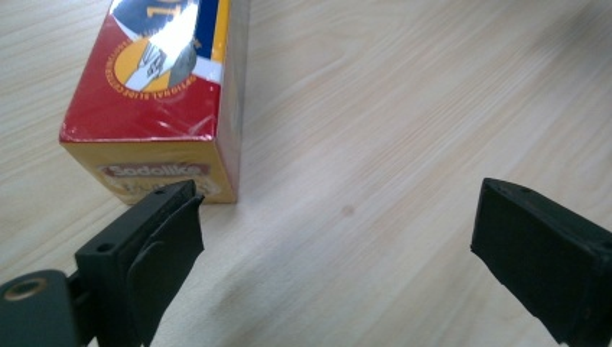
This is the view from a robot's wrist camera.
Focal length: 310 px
Prompt: In this picture, how far from the camera is the spot at pixel [152, 74]?
Response: Its depth is about 4.6 inches.

Prompt: Camera-to-spot at pixel [376, 240] range?
Response: The camera is 6.0 inches from the spot at pixel [376, 240].

Prompt: Answer this for the image: the spot at pixel [16, 65] closer to the camera than the spot at pixel [410, 266]?
Response: no

Prompt: I need the actual distance from the spot at pixel [225, 129] to the spot at pixel [306, 155], not the on-screen one.
Response: approx 2.2 inches

